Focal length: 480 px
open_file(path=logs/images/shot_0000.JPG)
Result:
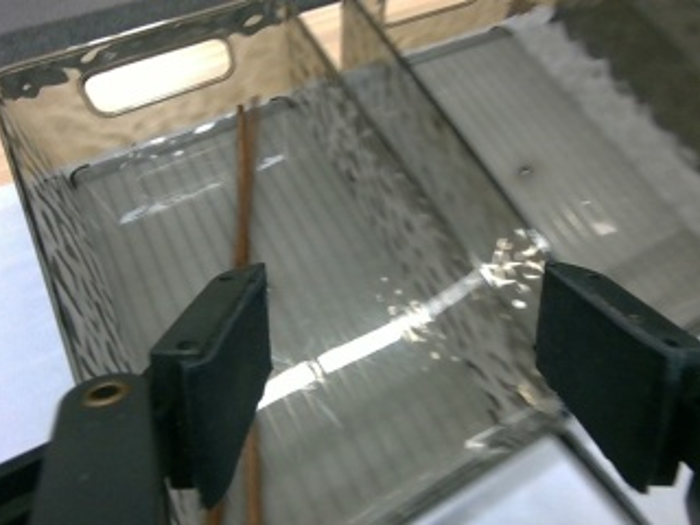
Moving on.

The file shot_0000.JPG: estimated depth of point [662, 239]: 289 mm.
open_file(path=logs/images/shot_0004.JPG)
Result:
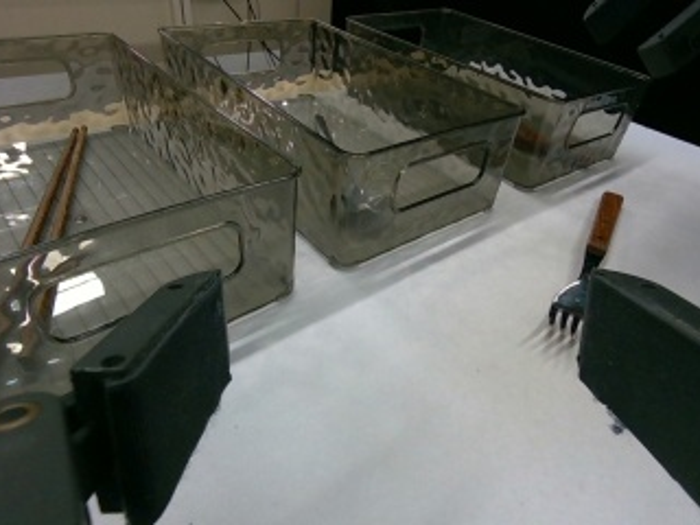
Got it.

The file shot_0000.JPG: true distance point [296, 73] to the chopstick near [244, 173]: 70 mm.
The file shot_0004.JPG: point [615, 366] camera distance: 85 mm.
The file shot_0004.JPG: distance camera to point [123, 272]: 268 mm.
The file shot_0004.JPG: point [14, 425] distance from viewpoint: 60 mm.
